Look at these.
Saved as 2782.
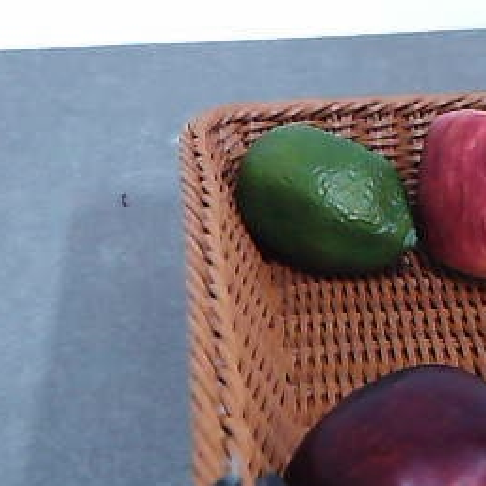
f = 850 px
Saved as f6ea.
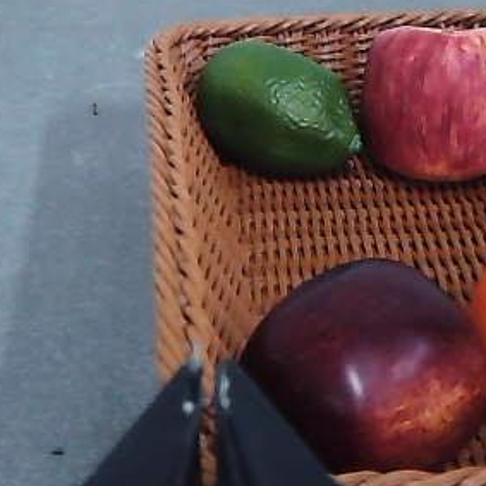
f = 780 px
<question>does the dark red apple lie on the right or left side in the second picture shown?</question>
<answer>right</answer>
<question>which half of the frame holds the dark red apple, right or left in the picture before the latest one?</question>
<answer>right</answer>
